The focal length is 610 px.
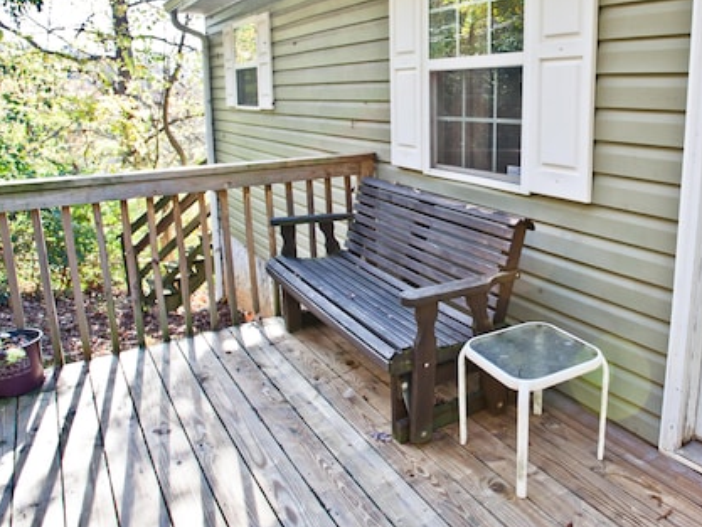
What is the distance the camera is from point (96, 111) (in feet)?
34.5

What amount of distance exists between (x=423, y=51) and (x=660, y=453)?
2.32 m

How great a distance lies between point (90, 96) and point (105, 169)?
4.66 feet

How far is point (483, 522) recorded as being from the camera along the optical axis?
195cm

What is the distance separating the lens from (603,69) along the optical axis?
227 cm

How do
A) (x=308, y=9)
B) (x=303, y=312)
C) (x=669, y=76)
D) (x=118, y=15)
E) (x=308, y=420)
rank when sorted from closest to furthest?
(x=669, y=76) → (x=308, y=420) → (x=303, y=312) → (x=308, y=9) → (x=118, y=15)

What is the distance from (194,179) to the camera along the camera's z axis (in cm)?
337

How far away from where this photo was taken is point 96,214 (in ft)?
10.3

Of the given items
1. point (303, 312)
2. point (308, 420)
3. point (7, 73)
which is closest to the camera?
point (308, 420)

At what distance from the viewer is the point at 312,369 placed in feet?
10.2

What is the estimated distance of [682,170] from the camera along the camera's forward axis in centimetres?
201

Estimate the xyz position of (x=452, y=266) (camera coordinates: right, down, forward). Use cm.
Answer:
(46, 1, 275)

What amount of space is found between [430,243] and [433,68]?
1.02 metres

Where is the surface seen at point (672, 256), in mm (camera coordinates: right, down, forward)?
(1170, -23, 2114)

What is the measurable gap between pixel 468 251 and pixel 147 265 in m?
6.47

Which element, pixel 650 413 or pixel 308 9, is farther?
pixel 308 9

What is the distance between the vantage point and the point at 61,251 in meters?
7.98

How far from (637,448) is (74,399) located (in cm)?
244

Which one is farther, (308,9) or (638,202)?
(308,9)

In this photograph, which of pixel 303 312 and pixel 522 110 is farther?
pixel 303 312

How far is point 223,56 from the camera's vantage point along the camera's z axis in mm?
7159

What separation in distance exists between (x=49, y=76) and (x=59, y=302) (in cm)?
449

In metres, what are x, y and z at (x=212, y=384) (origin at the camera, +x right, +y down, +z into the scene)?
(-0.64, 0.57, 3.02)
